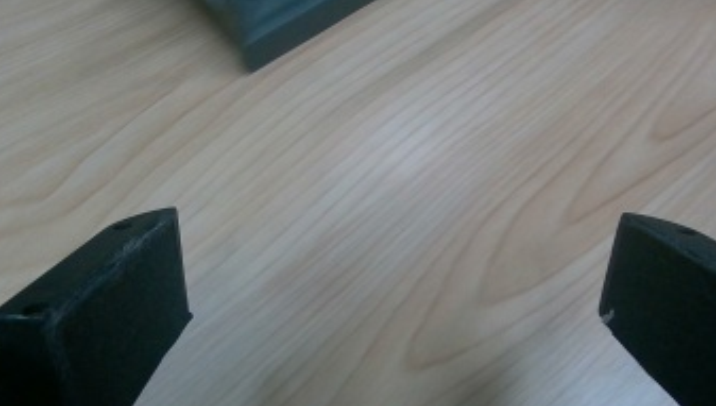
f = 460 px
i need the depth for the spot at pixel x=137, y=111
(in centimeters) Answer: 17.2 centimeters
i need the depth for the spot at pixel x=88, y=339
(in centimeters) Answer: 6.3 centimeters
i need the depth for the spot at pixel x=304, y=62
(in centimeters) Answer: 18.5 centimeters
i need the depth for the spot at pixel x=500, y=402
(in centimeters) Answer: 12.1 centimeters
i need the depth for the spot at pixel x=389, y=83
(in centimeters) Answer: 17.9 centimeters
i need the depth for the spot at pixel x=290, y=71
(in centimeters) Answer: 18.3 centimeters
